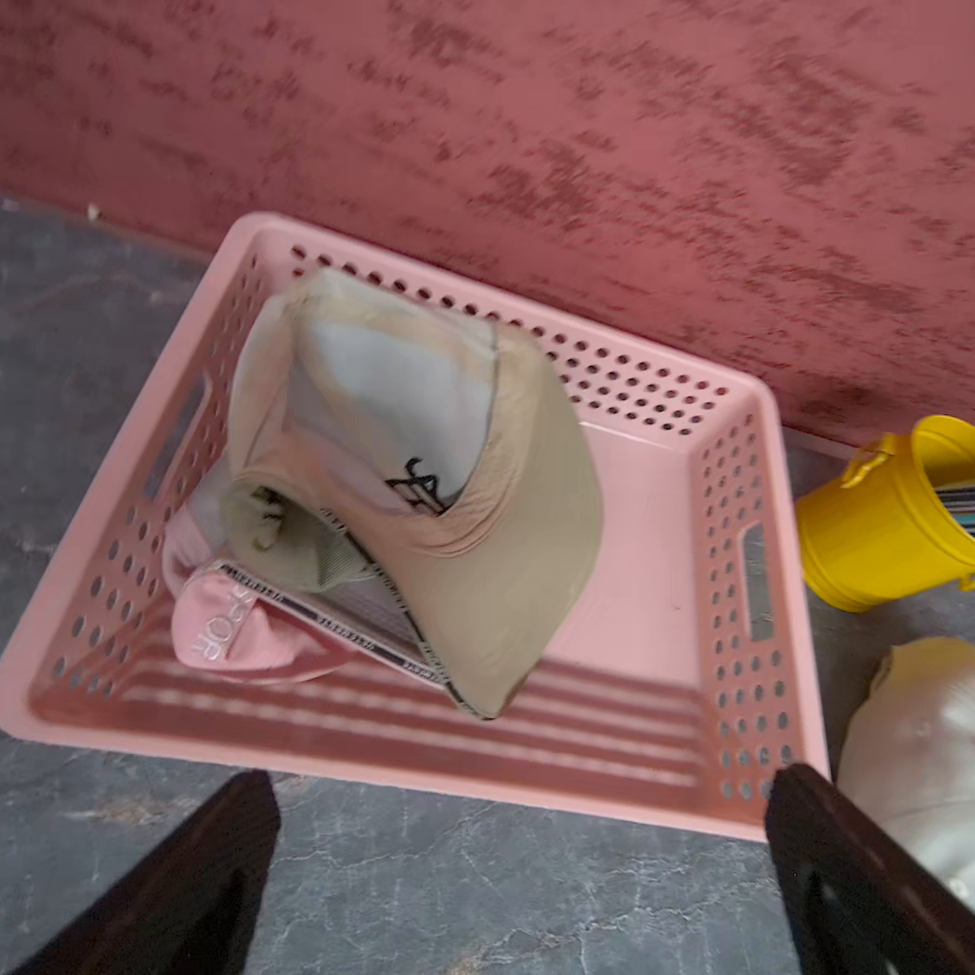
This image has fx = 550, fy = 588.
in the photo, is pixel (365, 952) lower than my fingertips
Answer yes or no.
yes
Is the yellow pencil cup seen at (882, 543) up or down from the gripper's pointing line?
down
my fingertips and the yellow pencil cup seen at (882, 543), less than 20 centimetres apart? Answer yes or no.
no
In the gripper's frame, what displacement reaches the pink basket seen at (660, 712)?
8.4 centimetres right, 17.8 centimetres down and 17.6 centimetres forward
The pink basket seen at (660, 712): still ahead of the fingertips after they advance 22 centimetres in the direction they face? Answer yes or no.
no
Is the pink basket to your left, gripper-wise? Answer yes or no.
no
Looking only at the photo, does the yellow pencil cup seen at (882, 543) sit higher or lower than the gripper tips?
higher
